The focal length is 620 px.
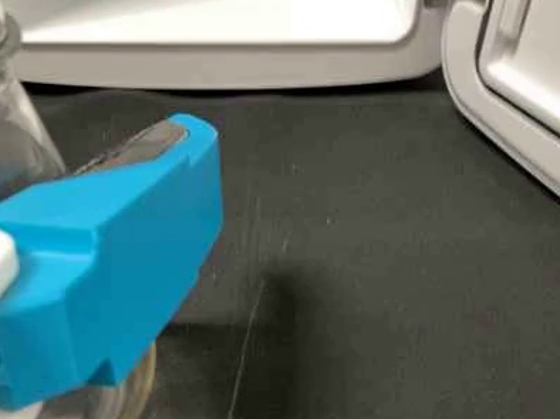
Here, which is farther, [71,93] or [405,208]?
[71,93]

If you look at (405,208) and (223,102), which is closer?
(405,208)

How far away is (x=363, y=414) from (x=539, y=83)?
0.16 m

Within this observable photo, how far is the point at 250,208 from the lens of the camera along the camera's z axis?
0.26 meters

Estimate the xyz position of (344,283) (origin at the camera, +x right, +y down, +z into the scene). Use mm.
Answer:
(24, 27, 228)

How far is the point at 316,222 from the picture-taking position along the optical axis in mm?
254

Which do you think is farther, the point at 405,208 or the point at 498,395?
the point at 405,208

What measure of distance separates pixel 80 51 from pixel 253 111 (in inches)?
3.56

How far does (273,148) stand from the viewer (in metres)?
0.29

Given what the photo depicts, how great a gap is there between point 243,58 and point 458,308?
0.17 metres

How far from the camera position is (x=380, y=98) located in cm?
32.5

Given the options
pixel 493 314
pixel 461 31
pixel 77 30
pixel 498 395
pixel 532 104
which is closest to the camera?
pixel 498 395

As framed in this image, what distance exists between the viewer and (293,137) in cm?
30.0

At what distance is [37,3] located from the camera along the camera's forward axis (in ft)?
1.15

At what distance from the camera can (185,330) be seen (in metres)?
0.21

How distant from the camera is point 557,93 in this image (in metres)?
0.25

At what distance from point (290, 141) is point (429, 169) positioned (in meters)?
0.07

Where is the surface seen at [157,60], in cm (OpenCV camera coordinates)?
(-6.2, -7.5, 31.9)

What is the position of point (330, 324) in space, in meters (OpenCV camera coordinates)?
(0.018, 0.040, 0.213)

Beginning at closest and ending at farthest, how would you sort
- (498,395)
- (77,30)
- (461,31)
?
(498,395), (461,31), (77,30)

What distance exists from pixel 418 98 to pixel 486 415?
0.601ft

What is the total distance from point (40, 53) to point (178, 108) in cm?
7.2

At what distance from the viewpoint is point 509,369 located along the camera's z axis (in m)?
0.20
